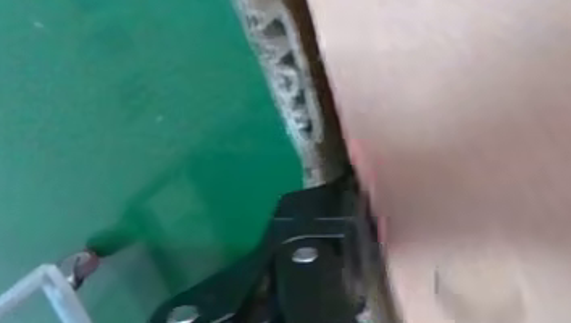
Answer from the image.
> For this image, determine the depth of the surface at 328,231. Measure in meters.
It's about 0.131 m away.
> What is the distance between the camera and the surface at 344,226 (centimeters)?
About 13.2 cm.
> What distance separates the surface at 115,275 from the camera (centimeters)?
The depth is 212.7 cm.
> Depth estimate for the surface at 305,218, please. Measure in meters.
Approximately 0.139 m.
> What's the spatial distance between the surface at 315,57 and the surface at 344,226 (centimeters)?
My estimate is 4.3 cm.
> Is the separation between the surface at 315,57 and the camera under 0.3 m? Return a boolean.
true
